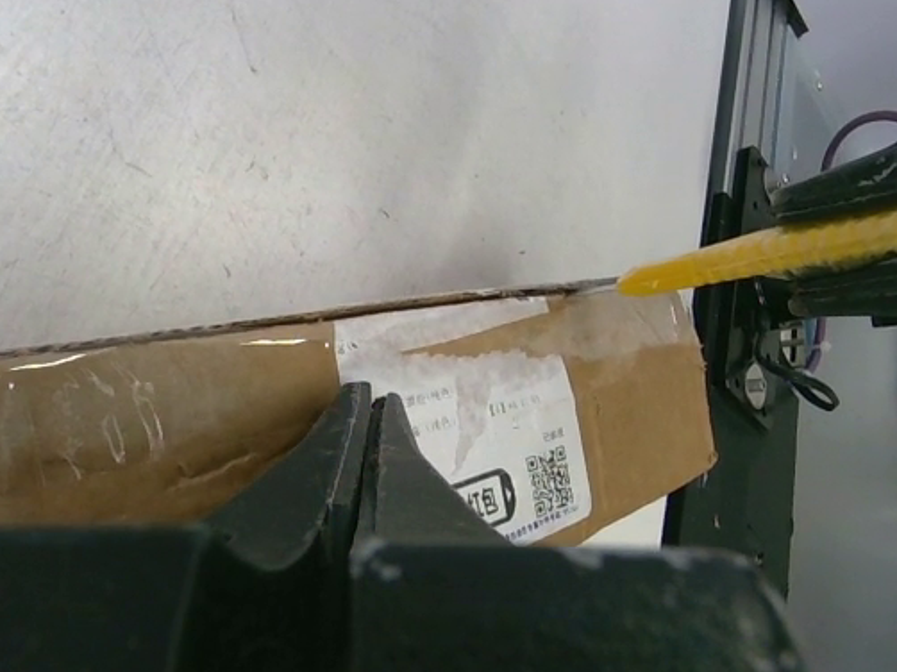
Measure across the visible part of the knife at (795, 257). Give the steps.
True size ~ 1.0 cm
Edges: (790, 228), (798, 274)
Size in pixels = sqrt((798 - 790)**2 + (274 - 228)**2) = 47 px
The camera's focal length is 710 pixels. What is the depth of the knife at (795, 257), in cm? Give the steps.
Depth = focal length * true size / size in pixels = 710 * 1.0 / 47 = 15.1 cm
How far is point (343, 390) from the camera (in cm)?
14.1
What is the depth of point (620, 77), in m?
0.399
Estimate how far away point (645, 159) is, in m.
0.404
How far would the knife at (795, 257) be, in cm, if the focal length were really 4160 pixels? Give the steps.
Depth = focal length * true size / size in pixels = 4160 * 1.0 / 47 = 88.5 cm
